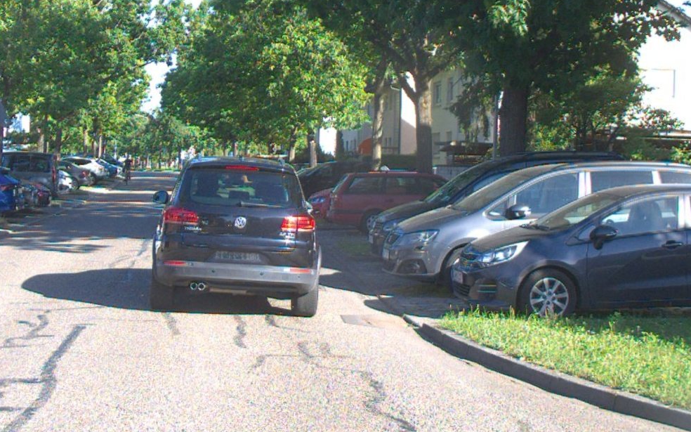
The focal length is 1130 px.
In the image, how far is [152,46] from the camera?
2245 inches

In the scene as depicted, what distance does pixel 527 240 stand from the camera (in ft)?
41.7

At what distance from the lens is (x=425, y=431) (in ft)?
22.9

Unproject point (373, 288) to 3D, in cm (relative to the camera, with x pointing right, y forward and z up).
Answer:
(40, 1640, -99)

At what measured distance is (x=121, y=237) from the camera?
2419 cm

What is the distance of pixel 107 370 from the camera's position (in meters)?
8.64

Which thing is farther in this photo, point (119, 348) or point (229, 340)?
point (229, 340)

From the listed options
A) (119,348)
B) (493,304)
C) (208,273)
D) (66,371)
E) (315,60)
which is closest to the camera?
(66,371)

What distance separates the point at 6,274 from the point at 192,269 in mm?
6109

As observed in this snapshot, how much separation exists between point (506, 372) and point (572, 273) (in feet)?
11.5

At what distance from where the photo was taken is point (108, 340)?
402 inches

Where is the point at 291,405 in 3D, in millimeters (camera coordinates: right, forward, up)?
(-366, 7610, -1206)

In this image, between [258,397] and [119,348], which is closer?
[258,397]

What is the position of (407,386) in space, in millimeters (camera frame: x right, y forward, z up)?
(449, 8452, -1193)

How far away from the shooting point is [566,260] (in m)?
12.6

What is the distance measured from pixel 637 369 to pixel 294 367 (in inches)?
104

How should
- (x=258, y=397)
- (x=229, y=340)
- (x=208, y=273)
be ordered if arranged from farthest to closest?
(x=208, y=273) > (x=229, y=340) > (x=258, y=397)

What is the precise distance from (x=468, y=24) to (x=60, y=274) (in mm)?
9315

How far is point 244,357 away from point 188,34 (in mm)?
52597

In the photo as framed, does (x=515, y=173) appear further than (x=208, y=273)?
Yes

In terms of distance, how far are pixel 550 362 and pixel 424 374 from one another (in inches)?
47.4

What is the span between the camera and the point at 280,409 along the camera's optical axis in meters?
7.39

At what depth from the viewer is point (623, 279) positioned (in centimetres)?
1272
